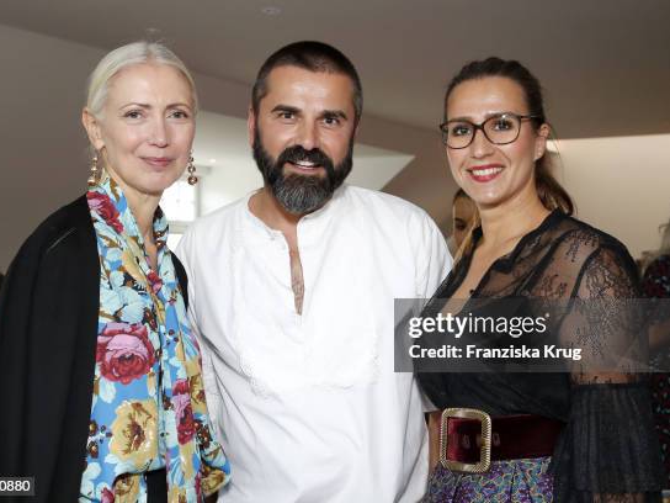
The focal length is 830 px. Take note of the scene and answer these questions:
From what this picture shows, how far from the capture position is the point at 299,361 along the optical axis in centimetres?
209

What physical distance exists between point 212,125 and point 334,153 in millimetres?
6990

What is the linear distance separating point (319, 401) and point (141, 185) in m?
0.70

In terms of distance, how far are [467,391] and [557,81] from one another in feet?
23.8

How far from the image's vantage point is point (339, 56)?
2.28m

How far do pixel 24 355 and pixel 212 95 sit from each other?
6.93 m

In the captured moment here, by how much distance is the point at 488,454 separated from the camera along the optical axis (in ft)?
5.69

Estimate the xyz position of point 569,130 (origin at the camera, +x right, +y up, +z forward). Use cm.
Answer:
(333, 172, 1173)

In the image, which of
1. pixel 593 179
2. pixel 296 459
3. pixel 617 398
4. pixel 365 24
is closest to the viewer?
pixel 617 398

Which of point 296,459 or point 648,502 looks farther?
point 296,459

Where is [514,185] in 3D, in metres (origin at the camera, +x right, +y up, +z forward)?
(0.41, 0.15, 1.90)

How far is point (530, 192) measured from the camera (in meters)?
1.92

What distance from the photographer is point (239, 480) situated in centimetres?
213

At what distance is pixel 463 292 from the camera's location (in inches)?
77.8

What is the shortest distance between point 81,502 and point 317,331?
0.76 m

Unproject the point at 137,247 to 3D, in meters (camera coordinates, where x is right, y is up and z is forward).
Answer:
(-0.42, 0.01, 1.74)

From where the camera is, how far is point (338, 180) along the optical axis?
226 centimetres

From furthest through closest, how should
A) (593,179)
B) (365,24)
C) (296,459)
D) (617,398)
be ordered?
(593,179)
(365,24)
(296,459)
(617,398)

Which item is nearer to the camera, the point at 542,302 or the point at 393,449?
the point at 542,302

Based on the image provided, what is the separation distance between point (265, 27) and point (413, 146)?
5.69 meters

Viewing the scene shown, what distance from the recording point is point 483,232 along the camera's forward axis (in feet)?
6.72

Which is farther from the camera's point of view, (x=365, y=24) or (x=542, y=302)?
(x=365, y=24)

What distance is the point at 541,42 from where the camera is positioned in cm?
693
